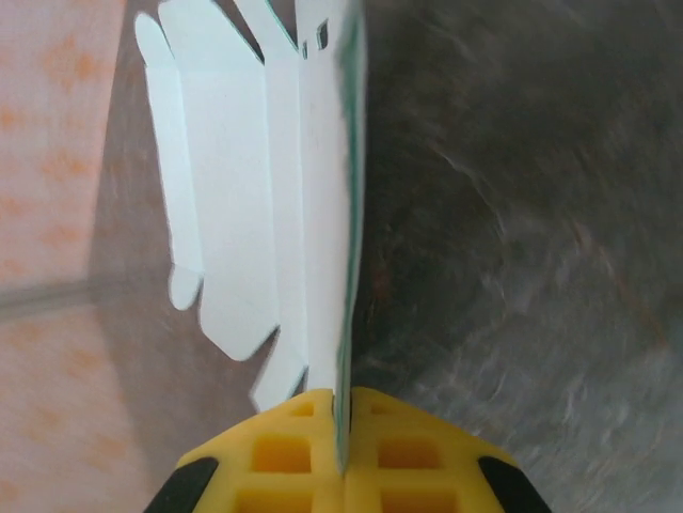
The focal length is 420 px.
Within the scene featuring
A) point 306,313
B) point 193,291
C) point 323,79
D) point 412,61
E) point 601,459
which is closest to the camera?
point 601,459

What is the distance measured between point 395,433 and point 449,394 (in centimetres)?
10.4

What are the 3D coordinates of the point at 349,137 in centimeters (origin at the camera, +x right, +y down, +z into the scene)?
(0.2, -5.1, 18.3)

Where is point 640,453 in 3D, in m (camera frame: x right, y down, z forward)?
(0.084, 0.057, 0.118)

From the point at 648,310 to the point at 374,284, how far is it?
0.335ft

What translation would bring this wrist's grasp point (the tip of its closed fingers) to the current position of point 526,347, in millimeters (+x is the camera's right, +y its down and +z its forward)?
(60, -4, 45)

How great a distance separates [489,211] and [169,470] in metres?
0.50

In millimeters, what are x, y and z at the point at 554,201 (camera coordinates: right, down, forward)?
(63, -16, 125)

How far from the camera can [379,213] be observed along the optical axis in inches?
7.01

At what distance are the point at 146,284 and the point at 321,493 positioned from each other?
424 mm

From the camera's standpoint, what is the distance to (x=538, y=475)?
5.59 inches

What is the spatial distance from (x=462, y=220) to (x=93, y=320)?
0.70 meters

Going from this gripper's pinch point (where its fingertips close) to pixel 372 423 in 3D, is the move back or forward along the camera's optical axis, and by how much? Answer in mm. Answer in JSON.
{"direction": "back", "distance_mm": 20}

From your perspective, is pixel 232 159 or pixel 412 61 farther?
pixel 232 159

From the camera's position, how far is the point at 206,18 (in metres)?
0.24

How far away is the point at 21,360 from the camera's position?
2.004 ft

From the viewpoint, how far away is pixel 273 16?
0.663ft

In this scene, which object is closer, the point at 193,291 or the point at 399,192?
the point at 399,192

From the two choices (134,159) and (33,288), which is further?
(33,288)

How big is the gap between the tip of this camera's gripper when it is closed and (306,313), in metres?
0.14

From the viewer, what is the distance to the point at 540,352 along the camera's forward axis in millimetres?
135

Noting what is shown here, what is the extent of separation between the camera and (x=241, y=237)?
0.864 feet

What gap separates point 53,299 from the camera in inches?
25.98

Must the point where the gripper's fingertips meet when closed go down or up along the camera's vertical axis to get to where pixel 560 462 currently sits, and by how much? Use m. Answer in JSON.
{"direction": "down", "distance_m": 0.033}

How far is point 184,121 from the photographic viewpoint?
0.935 feet

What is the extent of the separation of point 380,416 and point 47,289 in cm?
75.4

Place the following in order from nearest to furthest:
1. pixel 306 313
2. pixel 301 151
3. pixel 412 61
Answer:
pixel 412 61
pixel 301 151
pixel 306 313
